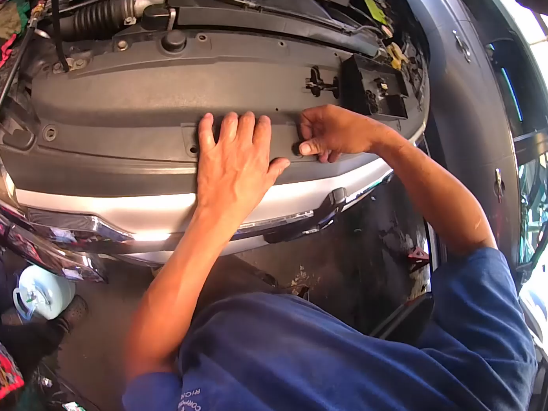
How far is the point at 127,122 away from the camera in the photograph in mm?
226

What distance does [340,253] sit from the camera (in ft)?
5.544

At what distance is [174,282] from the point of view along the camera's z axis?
0.817 feet

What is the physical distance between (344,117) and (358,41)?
353mm

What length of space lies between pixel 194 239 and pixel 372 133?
0.859 ft

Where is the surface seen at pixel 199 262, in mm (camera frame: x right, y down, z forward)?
(-86, 67, 266)

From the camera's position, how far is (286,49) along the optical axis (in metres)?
0.360

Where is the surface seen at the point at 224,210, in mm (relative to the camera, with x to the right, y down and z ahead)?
(-57, 6, 275)

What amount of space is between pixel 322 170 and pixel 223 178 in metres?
0.237

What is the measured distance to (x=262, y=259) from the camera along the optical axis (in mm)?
1419

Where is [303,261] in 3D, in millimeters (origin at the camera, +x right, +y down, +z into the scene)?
(193, 364, 1541)

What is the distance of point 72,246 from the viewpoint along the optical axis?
65.3 cm

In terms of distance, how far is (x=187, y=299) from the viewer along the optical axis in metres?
0.263

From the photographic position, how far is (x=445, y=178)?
0.256m

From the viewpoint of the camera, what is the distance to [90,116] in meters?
0.201

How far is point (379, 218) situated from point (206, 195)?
6.264 ft

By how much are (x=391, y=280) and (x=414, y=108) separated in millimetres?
1832

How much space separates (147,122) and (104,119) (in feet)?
0.179
